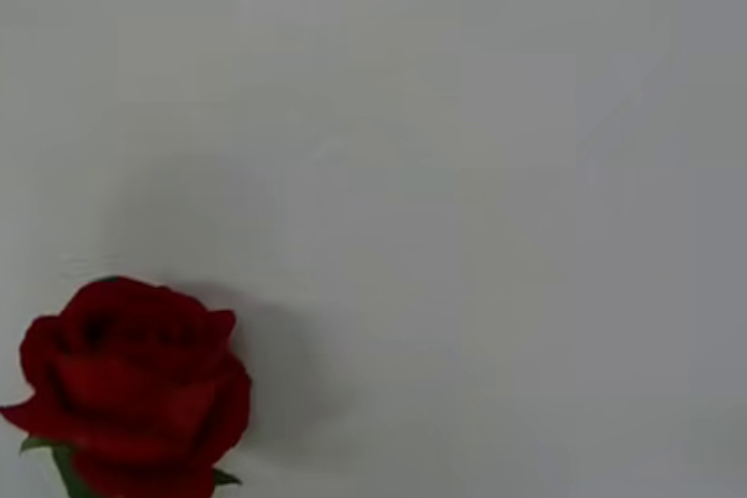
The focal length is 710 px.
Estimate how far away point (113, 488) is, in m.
0.240
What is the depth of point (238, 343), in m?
0.283
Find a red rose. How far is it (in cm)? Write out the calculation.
Pixel: (147, 398)
Edge pixels: (21, 350), (242, 432)
Span in pixels = sqrt((242 - 21)^2 + (432 - 350)^2) = 236 px
Actual span: about 8.5 cm
Depth = focal length * actual span / span in pixels = 710 * 8.5 / 236 = 25.6 cm
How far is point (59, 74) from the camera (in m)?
0.281
